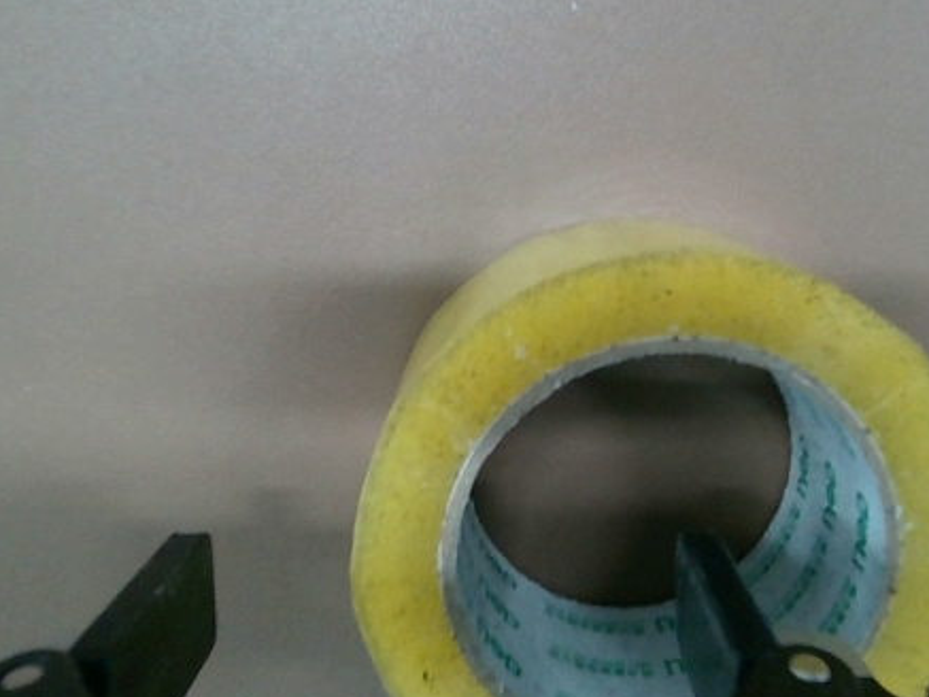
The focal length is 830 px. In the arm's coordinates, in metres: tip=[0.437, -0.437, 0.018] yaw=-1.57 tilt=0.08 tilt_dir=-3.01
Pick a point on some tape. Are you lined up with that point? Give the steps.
Tape: at (870, 553)
Where the gripper would land: (446, 554)
Gap right in the image: about 0.075 m
Gap up in the image: about 0.010 m
Image right, in the arm's axes = (cos(yaw), sin(yaw)) = (cos(-1.57), sin(-1.57)) = (0.001, -1.000)
Image up, in the arm's axes = (-sin(yaw), cos(yaw)) = (1.000, 0.001)
Move = gap right * image right + gap up * image up = 0.075 * (0.001, -1.000) + 0.010 * (1.000, 0.001) = (0.010, -0.075) m
Goal = tip + move = (0.437, -0.437) + (0.010, -0.075) = (0.447, -0.512) m
Length of the move = sqrt(0.010^2 + (-0.075)^2) = 0.076 m
Lined up (within 0.02 m)? 0.076 >= 0.02, so no
